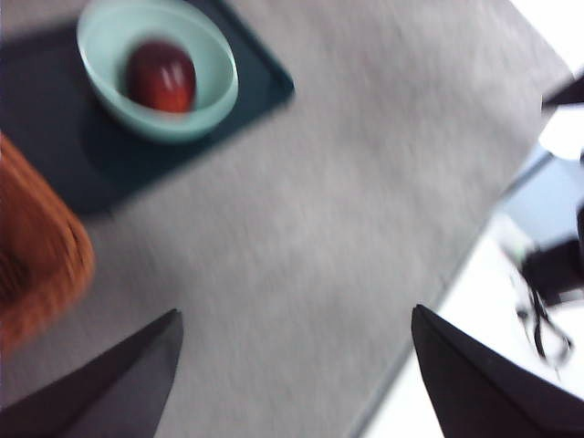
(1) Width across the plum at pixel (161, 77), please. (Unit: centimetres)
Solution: 5.6 centimetres
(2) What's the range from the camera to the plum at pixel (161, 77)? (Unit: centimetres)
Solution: 33.8 centimetres
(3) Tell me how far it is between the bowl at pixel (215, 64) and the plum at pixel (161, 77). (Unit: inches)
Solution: 2.6 inches
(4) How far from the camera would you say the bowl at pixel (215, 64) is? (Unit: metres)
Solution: 0.386 metres
